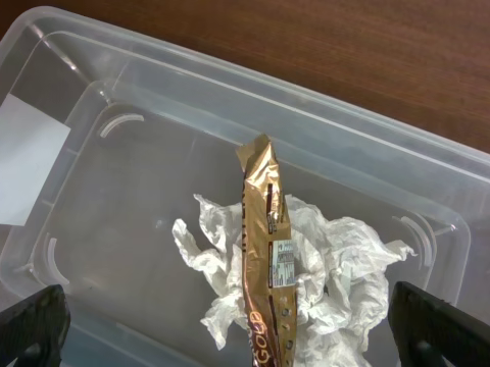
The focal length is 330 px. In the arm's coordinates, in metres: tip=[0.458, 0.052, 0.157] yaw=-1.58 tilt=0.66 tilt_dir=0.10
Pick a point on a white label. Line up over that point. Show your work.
White label: pixel (284, 279)
Spot straight below the gripper: (245, 274)
Gap right in the picture ≈ 0.025 m
Gap up in the picture ≈ -0.003 m
Picture right, in the arm's axes = (cos(yaw), sin(yaw)) = (cos(-1.58), sin(-1.58)) = (-0.009, -1.000)
Picture up, in the arm's axes = (-sin(yaw), cos(yaw)) = (1.000, -0.009)
Move = gap right · picture right + gap up · picture up = 0.025 · (-0.009, -1.000) + (-0.003) · (1.000, -0.009) = (-0.003, -0.025) m
Target = tip + move = (0.458, 0.052) + (-0.003, -0.025) = (0.455, 0.027) m
Length of the move = √((-0.003)² + (-0.025)²) = 0.025 m
Lined up before the move (within 0.02 m)? 0.025 ≥ 0.02, so no
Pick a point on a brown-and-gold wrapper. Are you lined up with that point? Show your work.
Brown-and-gold wrapper: pixel (267, 250)
Spot straight below the gripper: (245, 274)
Gap right in the picture ≈ 0.015 m
Gap up in the picture ≈ 0.015 m
Picture right, in the arm's axes = (cos(yaw), sin(yaw)) = (cos(-1.58), sin(-1.58)) = (-0.009, -1.000)
Picture up, in the arm's axes = (-sin(yaw), cos(yaw)) = (1.000, -0.009)
Move = gap right · picture right + gap up · picture up = 0.015 · (-0.009, -1.000) + 0.015 · (1.000, -0.009) = (0.015, -0.015) m
Target = tip + move = (0.458, 0.052) + (0.015, -0.015) = (0.473, 0.037) m
Length of the move = √(0.015² + (-0.015)²) = 0.021 m
Lined up (within 0.02 m)? 0.021 ≥ 0.02, so no
